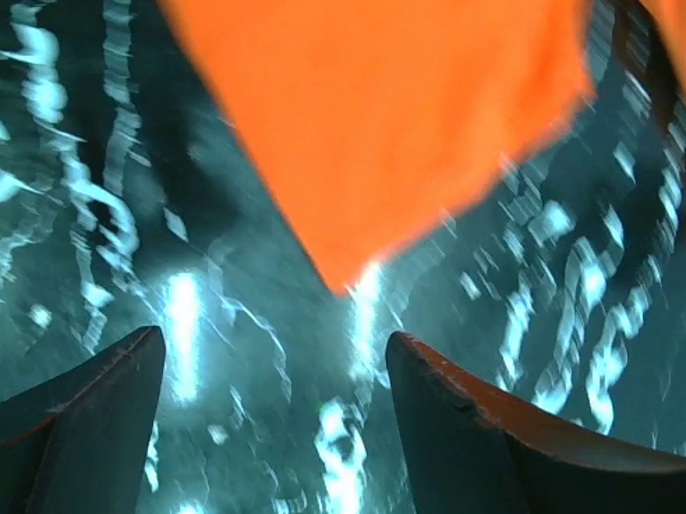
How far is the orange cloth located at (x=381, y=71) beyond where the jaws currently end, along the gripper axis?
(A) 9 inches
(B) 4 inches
B
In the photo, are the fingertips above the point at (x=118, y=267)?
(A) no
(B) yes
A
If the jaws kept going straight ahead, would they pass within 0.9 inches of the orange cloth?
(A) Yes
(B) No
B
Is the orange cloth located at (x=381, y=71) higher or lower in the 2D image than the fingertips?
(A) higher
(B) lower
A
